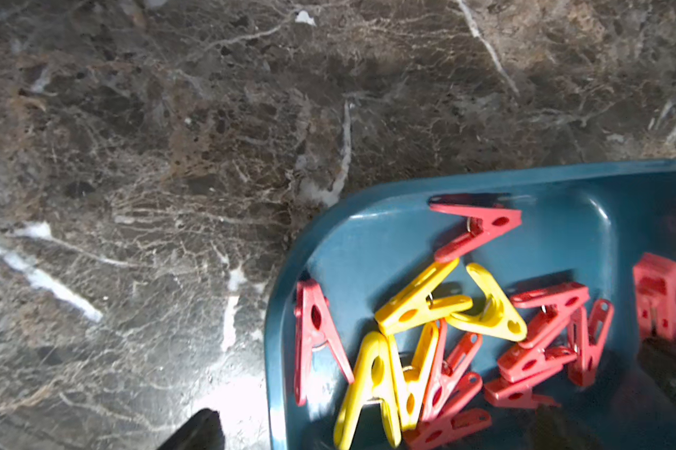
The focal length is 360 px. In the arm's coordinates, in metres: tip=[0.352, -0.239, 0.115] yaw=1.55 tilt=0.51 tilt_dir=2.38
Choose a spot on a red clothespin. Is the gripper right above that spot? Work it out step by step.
Red clothespin: pixel (315, 327)
Spot straight below the gripper: (311, 315)
Offset right in the picture ≈ 0.002 m
Offset up in the picture ≈ -0.006 m
Picture right, in the arm's axes = (cos(yaw), sin(yaw)) = (cos(1.55), sin(1.55)) = (0.021, 1.000)
Picture up, in the arm's axes = (-sin(yaw), cos(yaw)) = (-1.000, 0.021)
Move = offset right * picture right + offset up * picture up = 0.002 * (0.021, 1.000) + (-0.006) * (-1.000, 0.021) = (0.006, 0.002) m
Target = tip + move = (0.352, -0.239) + (0.006, 0.002) = (0.358, -0.237) m
Distance to move = sqrt(0.006^2 + 0.002^2) = 0.006 m
Lined up (within 0.02 m)? 0.006 < 0.02, so yes
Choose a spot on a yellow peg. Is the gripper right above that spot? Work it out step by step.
Yellow peg: pixel (408, 311)
Spot straight below the gripper: (311, 315)
Offset right in the picture ≈ 0.053 m
Offset up in the picture ≈ -0.006 m
Picture right, in the arm's axes = (cos(yaw), sin(yaw)) = (cos(1.55), sin(1.55)) = (0.021, 1.000)
Picture up, in the arm's axes = (-sin(yaw), cos(yaw)) = (-1.000, 0.021)
Move = offset right * picture right + offset up * picture up = 0.053 * (0.021, 1.000) + (-0.006) * (-1.000, 0.021) = (0.007, 0.053) m
Target = tip + move = (0.352, -0.239) + (0.007, 0.053) = (0.359, -0.186) m
Distance to move = sqrt(0.007^2 + 0.053^2) = 0.053 m
Lined up (within 0.02 m)? 0.053 >= 0.02, so no
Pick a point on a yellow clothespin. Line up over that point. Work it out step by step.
Yellow clothespin: pixel (500, 322)
Spot straight below the gripper: (311, 315)
Offset right in the picture ≈ 0.108 m
Offset up in the picture ≈ -0.017 m
Picture right, in the arm's axes = (cos(yaw), sin(yaw)) = (cos(1.55), sin(1.55)) = (0.021, 1.000)
Picture up, in the arm's axes = (-sin(yaw), cos(yaw)) = (-1.000, 0.021)
Move = offset right * picture right + offset up * picture up = 0.108 * (0.021, 1.000) + (-0.017) * (-1.000, 0.021) = (0.019, 0.108) m
Target = tip + move = (0.352, -0.239) + (0.019, 0.108) = (0.371, -0.131) m
Distance to move = sqrt(0.019^2 + 0.108^2) = 0.110 m
Lined up to begin with (within 0.02 m)? 0.110 >= 0.02, so no
